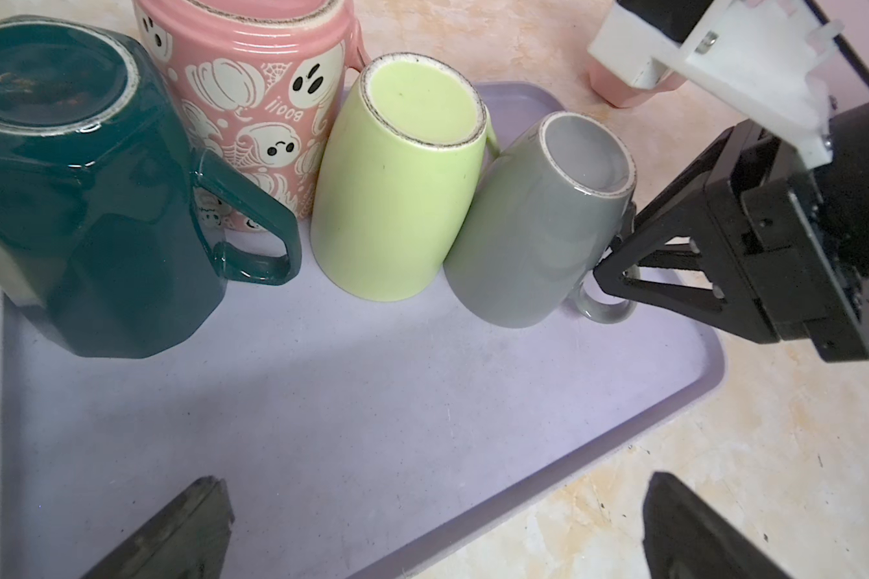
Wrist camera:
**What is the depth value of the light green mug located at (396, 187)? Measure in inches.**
7.3in

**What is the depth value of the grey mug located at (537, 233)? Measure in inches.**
8.0in

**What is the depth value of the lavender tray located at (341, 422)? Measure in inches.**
8.2in

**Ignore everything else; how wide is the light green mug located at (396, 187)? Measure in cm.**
7.1cm

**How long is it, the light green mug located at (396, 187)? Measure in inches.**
4.7in

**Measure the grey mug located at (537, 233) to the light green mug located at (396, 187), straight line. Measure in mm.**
69mm

